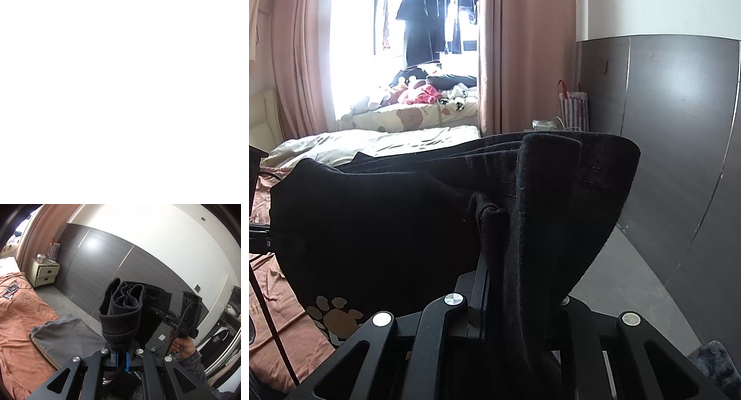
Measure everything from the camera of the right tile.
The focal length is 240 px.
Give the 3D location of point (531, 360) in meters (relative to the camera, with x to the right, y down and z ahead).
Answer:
(0.013, 0.061, 0.076)

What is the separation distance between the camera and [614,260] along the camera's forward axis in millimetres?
1099

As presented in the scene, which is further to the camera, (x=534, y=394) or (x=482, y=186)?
(x=482, y=186)

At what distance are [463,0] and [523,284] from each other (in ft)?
7.559

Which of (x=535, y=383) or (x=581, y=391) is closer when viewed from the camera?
(x=581, y=391)

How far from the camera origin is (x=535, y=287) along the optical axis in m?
0.081

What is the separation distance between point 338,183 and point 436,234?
0.242 feet

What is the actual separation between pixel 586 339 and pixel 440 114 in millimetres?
1649

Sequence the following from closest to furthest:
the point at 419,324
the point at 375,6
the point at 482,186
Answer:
the point at 419,324
the point at 482,186
the point at 375,6

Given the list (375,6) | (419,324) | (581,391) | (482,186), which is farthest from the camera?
(375,6)

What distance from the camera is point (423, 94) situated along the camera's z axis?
1.610m

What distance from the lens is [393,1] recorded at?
1.410 metres

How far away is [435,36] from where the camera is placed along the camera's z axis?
166.7cm

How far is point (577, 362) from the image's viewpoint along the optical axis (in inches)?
2.22

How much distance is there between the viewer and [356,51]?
1.477 m

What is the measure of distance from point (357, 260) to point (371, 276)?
0.014m

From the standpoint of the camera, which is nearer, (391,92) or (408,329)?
(408,329)

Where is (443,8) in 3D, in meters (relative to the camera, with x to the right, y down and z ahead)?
(-0.464, -1.606, 1.550)

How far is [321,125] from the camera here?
1.469 m

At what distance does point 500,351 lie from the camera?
83 millimetres

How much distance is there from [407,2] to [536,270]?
88.50 inches

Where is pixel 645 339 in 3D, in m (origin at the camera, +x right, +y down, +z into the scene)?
(0.049, 0.047, 0.059)
